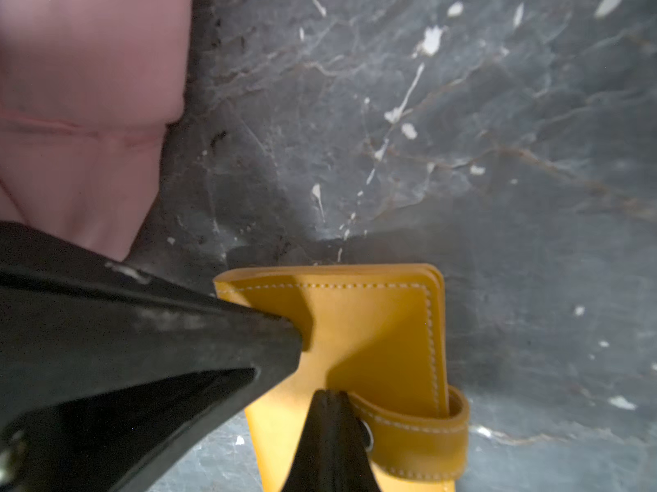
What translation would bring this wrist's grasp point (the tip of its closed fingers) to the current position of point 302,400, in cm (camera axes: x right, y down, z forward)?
(-1.0, 0.0, 0.3)

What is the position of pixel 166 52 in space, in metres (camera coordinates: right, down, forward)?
(-0.044, -0.049, 0.076)

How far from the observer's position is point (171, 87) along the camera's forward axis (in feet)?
0.269

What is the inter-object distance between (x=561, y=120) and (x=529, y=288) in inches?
1.69

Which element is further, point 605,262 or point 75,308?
point 605,262

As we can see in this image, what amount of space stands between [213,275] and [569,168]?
0.120m

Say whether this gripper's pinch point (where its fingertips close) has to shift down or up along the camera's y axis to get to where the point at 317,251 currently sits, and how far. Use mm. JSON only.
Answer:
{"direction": "up", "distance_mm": 49}

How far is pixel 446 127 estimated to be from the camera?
0.245ft

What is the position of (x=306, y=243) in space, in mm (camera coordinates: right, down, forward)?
(-8, -1, 97)

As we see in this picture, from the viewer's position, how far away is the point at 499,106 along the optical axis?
7.0 cm

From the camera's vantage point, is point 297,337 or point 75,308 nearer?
point 75,308

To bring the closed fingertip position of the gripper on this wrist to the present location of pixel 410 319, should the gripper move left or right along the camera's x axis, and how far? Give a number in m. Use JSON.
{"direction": "right", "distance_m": 0.023}

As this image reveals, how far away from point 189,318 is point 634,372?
12.4cm

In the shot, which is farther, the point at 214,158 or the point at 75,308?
the point at 214,158

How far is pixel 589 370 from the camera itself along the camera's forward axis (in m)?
0.082

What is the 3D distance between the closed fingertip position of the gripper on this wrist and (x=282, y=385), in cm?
1.8

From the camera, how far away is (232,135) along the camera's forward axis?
0.304 feet

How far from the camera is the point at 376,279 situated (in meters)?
0.079

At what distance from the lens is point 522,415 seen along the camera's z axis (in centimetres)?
9.2

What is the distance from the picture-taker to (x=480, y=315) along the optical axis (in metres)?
0.087

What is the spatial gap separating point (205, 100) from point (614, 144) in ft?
0.379

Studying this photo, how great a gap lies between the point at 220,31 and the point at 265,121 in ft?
0.089

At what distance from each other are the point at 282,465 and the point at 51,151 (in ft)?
0.394

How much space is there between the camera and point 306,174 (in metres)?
0.089

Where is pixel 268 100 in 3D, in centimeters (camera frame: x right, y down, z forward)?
(-1.9, -4.2, 8.6)
